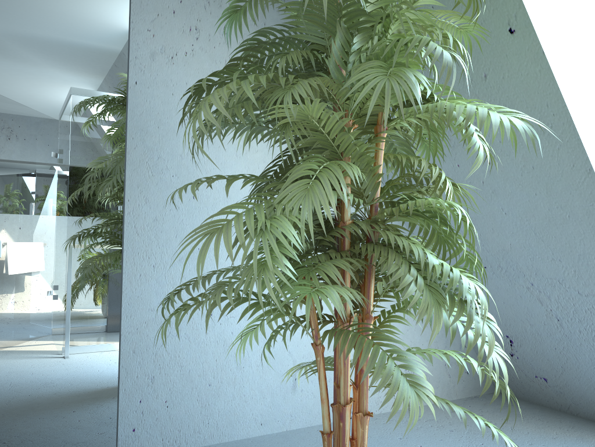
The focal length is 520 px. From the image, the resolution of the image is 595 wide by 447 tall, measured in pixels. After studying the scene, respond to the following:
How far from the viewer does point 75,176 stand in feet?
6.67

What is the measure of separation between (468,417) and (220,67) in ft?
7.00

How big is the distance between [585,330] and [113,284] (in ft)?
6.76

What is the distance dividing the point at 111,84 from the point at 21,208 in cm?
61

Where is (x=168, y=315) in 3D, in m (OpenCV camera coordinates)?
(-0.55, 0.39, 2.18)

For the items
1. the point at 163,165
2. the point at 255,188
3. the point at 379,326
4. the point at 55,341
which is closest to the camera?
the point at 379,326

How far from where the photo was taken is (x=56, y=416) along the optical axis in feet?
6.47

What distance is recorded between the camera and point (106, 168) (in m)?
2.09

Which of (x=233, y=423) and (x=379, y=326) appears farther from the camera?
(x=233, y=423)

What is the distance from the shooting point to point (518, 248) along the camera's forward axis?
2.32 m

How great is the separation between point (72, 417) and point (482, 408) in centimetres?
207

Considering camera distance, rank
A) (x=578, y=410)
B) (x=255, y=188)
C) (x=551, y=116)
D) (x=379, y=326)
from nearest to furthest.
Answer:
(x=379, y=326) < (x=255, y=188) < (x=551, y=116) < (x=578, y=410)

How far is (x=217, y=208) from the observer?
7.56ft

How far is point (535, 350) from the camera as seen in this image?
265cm

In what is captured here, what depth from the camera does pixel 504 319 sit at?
8.82ft

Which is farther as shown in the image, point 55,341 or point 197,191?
point 197,191

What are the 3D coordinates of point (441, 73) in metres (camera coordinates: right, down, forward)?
(0.25, -0.26, 0.91)

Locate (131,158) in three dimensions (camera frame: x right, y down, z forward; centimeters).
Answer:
(-69, -27, 212)

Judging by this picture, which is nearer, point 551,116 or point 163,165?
point 551,116

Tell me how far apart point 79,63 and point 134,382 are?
1.30m

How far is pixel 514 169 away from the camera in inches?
81.6

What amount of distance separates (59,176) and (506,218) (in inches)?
73.5

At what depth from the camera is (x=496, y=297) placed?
263 centimetres
